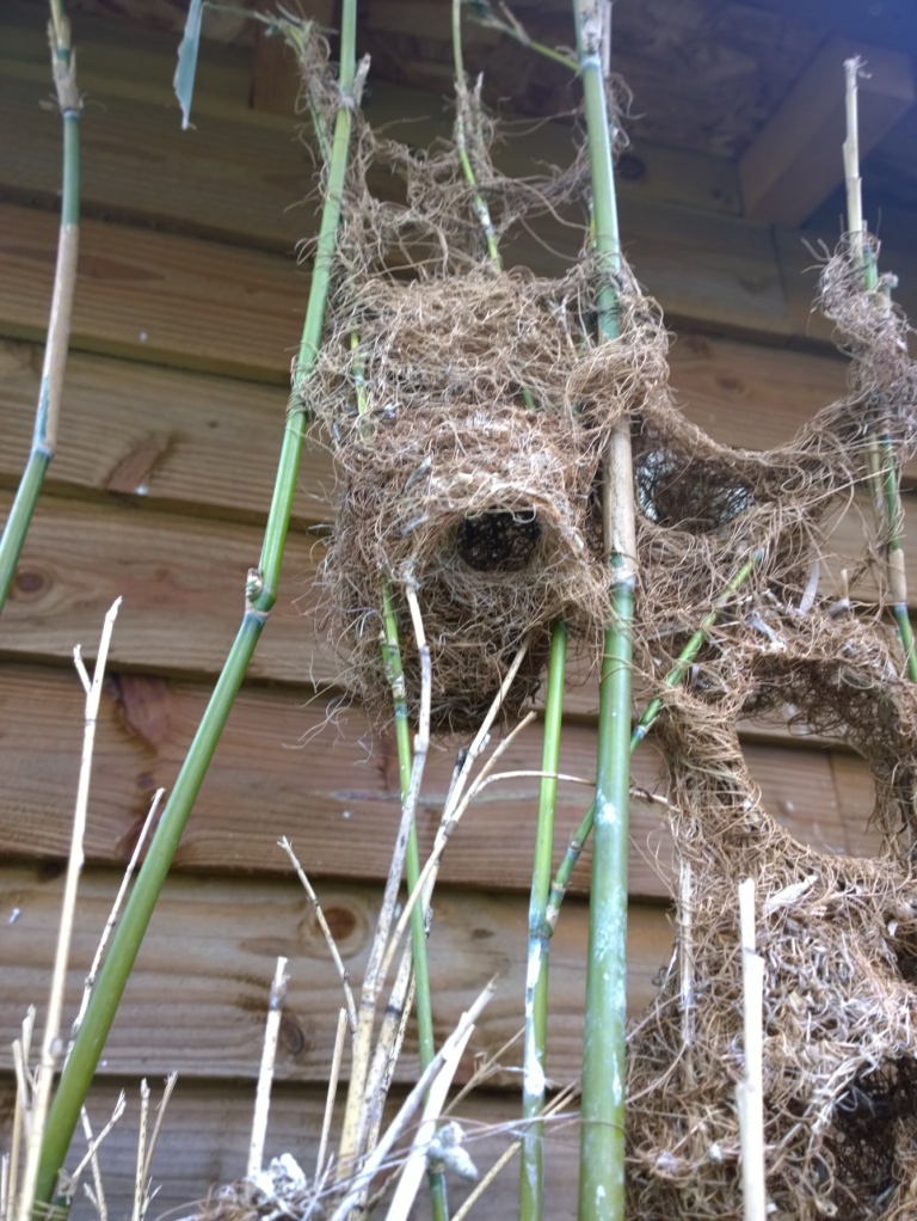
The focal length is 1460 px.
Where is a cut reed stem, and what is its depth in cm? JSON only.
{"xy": [640, 734], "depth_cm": 91.6}
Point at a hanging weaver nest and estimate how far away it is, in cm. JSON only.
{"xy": [467, 431], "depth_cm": 94.6}
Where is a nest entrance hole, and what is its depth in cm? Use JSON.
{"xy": [688, 491], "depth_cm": 106.8}
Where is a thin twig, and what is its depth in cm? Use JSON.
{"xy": [445, 834], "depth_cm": 78.3}
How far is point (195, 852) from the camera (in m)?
1.198
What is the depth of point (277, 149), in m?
1.505
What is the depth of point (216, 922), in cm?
118.8
